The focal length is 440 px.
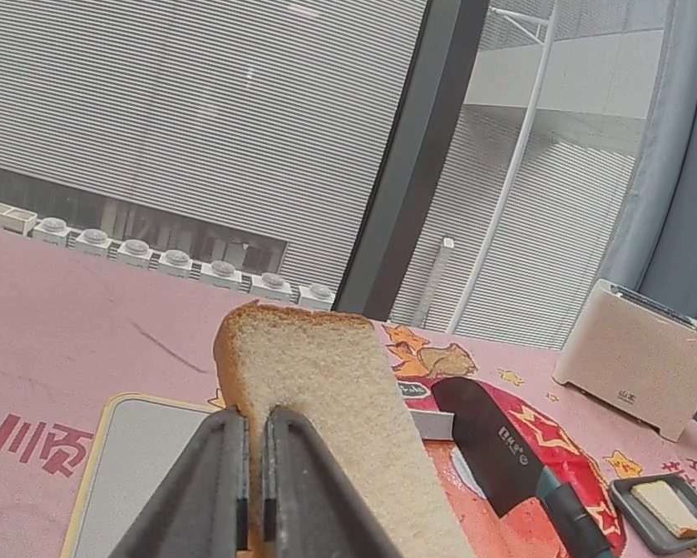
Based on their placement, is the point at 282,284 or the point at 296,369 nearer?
the point at 296,369

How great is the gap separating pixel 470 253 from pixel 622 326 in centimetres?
48.5

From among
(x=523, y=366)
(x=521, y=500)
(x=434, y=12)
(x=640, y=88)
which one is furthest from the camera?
(x=640, y=88)

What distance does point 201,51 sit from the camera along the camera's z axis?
78.6cm

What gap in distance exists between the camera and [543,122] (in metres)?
1.004

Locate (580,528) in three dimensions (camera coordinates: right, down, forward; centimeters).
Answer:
(17.7, 18.7, 30.2)

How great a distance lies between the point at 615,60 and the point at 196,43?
41.05 inches

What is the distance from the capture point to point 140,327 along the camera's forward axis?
17.26 inches

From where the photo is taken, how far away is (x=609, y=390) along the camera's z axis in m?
0.650

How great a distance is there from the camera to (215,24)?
30.32 inches

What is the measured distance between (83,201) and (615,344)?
105.1 cm

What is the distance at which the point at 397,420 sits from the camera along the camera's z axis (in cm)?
10.3

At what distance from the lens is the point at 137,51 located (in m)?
0.752

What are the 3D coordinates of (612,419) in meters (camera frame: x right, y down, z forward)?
(0.397, 0.216, 0.626)

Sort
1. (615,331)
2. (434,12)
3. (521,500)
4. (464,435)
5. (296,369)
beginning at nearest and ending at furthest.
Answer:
(296,369) < (521,500) < (464,435) < (615,331) < (434,12)

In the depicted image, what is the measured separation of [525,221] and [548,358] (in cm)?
43.0

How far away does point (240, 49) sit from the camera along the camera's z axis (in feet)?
2.639

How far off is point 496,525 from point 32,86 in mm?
1075

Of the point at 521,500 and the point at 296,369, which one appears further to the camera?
the point at 521,500

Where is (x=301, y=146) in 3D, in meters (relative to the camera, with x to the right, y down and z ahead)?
(-0.096, -0.284, 0.919)

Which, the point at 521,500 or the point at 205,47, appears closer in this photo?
the point at 521,500

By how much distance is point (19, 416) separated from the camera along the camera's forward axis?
26.5 centimetres

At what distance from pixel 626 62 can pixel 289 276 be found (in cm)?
103.4
